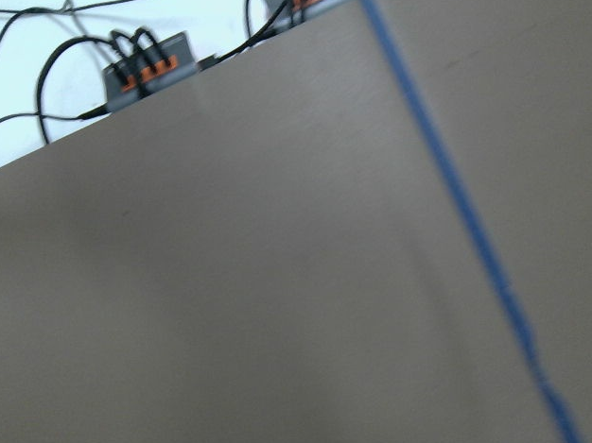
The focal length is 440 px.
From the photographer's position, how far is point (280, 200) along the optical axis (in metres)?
0.301

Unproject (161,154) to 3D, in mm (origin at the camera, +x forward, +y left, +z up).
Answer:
(320, 98, 49)

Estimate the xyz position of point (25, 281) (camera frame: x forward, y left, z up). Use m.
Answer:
(0.317, 0.196, -0.043)

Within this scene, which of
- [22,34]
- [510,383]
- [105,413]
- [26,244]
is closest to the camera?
[510,383]

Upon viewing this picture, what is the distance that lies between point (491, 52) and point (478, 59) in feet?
0.033

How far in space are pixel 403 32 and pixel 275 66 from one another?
0.094 meters

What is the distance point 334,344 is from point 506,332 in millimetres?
104

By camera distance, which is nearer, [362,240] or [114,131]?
[362,240]

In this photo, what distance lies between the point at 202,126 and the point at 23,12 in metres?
0.339

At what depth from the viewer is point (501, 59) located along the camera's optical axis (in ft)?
0.972

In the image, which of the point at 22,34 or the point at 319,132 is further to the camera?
the point at 22,34

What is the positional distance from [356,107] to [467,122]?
2.97 inches

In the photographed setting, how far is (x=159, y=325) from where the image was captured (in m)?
0.296

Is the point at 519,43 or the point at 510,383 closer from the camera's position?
the point at 510,383

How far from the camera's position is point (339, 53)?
31.5 cm

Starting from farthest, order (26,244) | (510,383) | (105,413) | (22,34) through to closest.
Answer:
(22,34)
(26,244)
(105,413)
(510,383)

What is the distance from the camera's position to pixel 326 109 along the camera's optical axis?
0.308 meters

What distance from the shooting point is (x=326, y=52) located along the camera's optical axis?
0.316m

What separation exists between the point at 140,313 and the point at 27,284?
9.0 centimetres

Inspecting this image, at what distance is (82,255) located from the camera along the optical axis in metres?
0.314

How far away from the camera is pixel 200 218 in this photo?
1.006 ft

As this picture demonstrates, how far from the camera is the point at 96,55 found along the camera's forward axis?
17.92 inches

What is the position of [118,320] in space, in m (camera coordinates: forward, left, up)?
(0.301, 0.122, -0.068)
